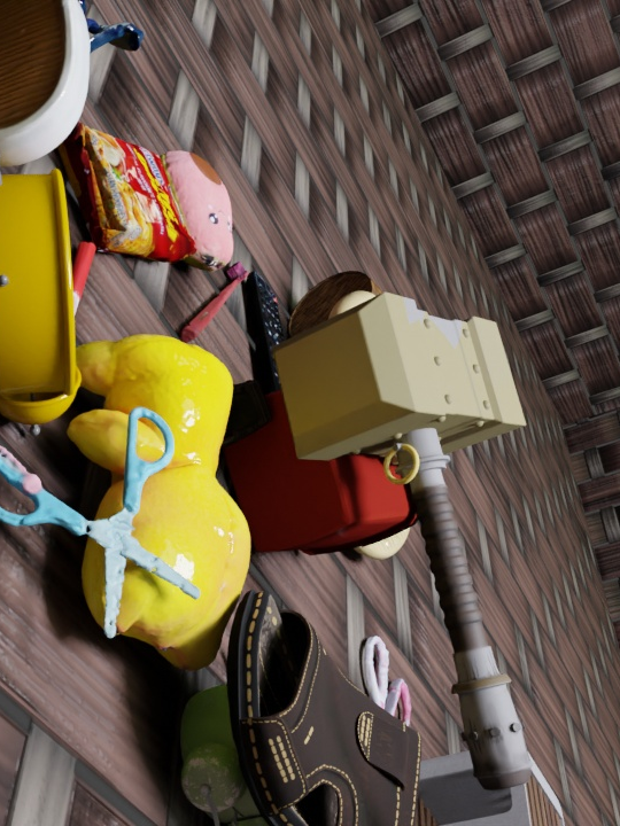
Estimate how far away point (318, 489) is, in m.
0.816
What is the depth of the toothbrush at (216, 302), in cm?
90.7
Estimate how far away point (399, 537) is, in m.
0.981
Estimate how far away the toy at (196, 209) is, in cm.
88.3
